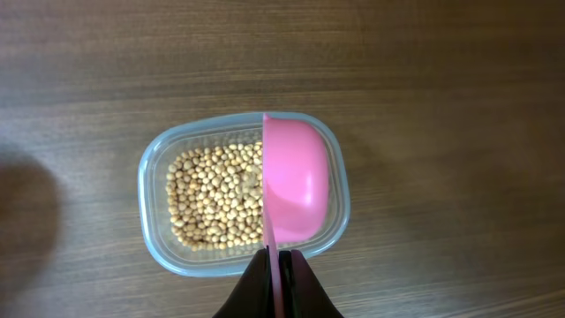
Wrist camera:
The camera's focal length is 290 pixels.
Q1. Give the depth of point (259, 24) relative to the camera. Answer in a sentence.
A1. In this image, the depth of point (259, 24) is roughly 323 mm.

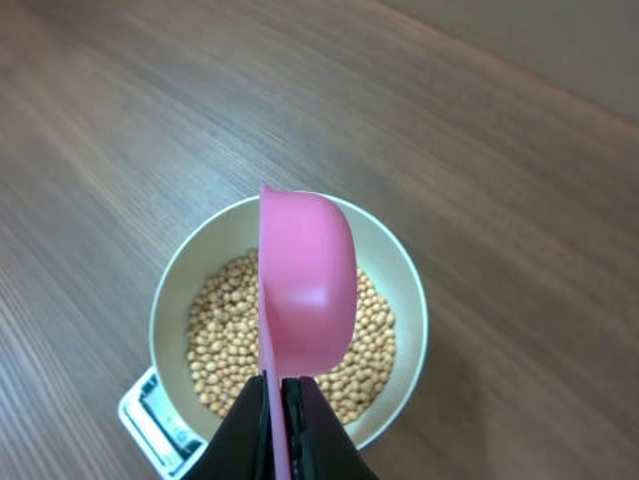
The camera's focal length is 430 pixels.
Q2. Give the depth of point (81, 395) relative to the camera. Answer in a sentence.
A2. In this image, the depth of point (81, 395) is roughly 351 mm.

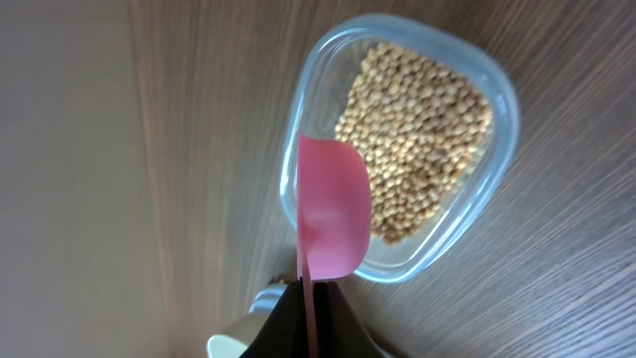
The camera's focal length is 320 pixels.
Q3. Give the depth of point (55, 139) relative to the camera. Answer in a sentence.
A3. In this image, the depth of point (55, 139) is roughly 376 mm.

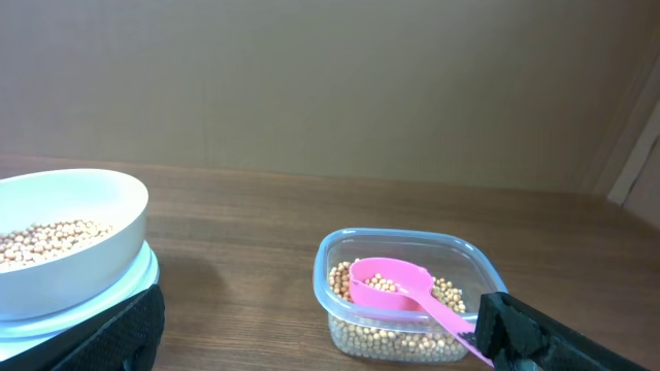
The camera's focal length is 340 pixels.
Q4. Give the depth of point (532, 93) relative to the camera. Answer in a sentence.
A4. In this image, the depth of point (532, 93) is roughly 567 mm.

